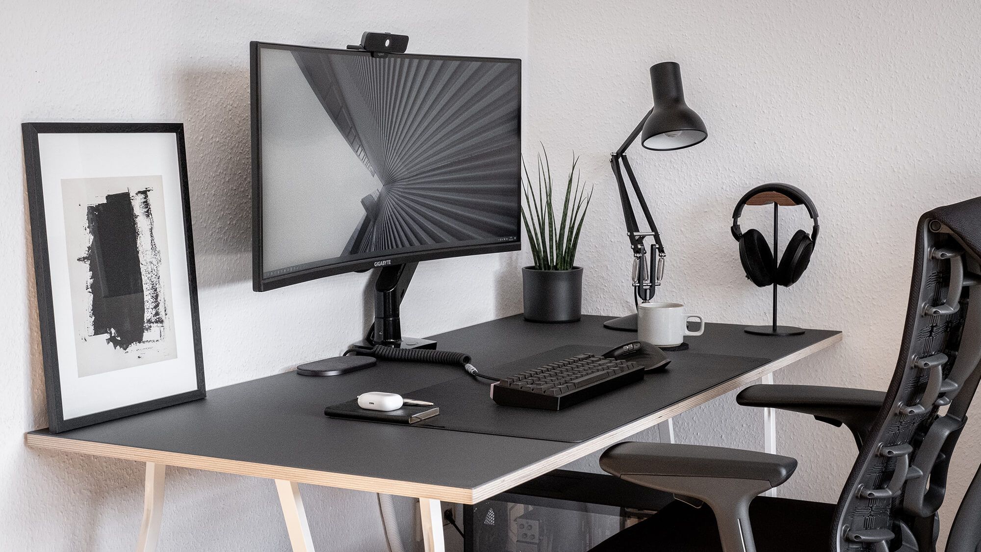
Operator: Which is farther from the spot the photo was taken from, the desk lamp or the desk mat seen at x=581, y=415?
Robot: The desk lamp
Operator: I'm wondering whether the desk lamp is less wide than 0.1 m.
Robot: No
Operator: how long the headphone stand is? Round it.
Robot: About 0.3 m
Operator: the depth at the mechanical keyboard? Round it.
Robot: About 2.2 m
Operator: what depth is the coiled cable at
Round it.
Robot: About 2.6 m
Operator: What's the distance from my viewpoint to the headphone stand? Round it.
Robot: About 2.8 m
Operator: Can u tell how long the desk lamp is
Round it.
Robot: About 0.5 m
